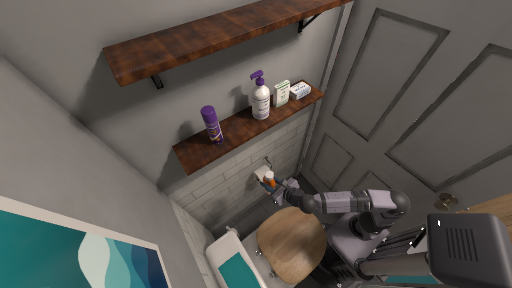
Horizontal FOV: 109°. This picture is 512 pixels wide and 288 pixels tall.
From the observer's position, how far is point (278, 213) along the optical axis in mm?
1367

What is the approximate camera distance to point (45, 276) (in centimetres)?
18.7

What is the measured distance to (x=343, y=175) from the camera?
1.422 meters

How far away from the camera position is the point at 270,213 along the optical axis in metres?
1.811

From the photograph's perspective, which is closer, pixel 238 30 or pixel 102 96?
pixel 238 30

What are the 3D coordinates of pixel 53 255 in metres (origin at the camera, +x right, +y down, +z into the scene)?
(-0.228, 0.125, 0.206)

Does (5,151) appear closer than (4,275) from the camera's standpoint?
No

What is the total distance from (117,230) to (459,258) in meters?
0.709

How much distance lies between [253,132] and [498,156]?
0.878 m

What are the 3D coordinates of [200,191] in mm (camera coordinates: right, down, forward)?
(-324, 277, 1071)

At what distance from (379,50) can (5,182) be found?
1.117 meters

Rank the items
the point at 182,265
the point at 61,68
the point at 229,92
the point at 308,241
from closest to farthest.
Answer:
the point at 61,68 → the point at 182,265 → the point at 229,92 → the point at 308,241

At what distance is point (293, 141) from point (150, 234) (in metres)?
1.098

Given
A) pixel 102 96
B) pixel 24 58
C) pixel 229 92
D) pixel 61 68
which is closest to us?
pixel 24 58

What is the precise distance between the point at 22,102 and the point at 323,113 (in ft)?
4.306

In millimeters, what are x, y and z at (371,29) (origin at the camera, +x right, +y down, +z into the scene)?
(502, -498, 798)

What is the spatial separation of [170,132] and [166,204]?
1.150 ft

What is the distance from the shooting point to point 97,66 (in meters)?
0.430

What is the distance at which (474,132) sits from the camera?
0.666 metres

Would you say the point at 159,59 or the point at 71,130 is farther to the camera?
the point at 71,130

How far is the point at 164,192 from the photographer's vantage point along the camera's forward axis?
2.892 ft

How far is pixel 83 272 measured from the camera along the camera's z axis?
0.229 m

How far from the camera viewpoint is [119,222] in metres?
0.394
